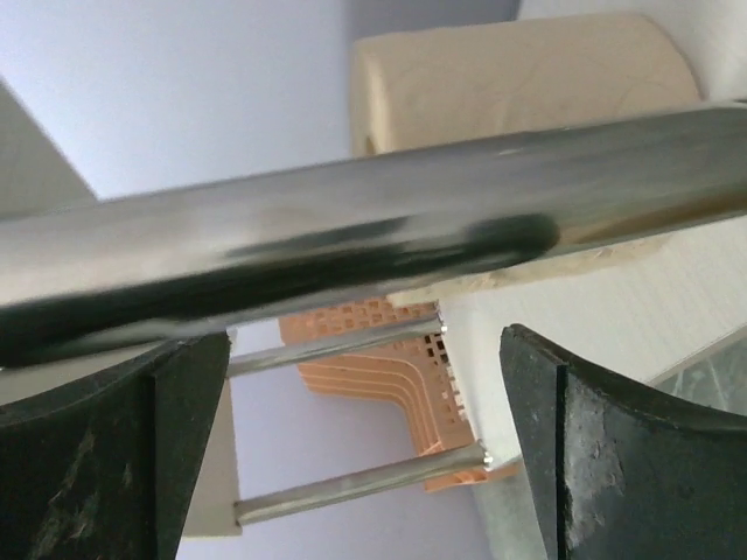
Compared with the jaws, is the tan-wrapped roll on the left or the right? Tell me briefly.
=> For the tan-wrapped roll, it's right.
how far ahead along the gripper direction is the tan-wrapped roll
Report lengths in millimetres. Tell me briefly.
=> Roughly 83 mm ahead of the tips.
